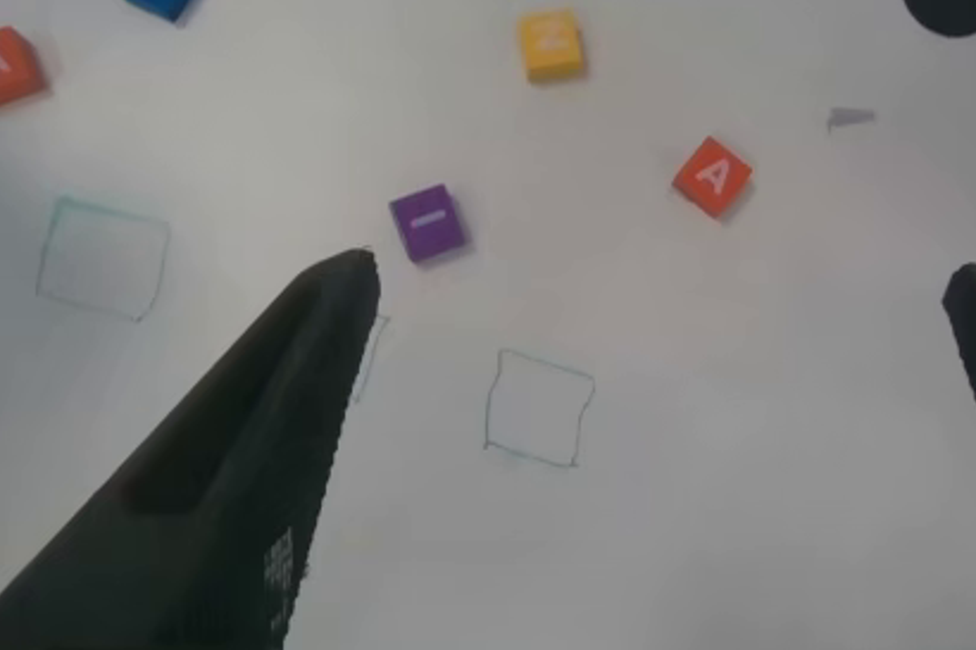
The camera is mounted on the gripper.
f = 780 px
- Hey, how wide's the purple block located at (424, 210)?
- ~2.9 cm
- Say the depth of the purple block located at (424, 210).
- ~38.4 cm
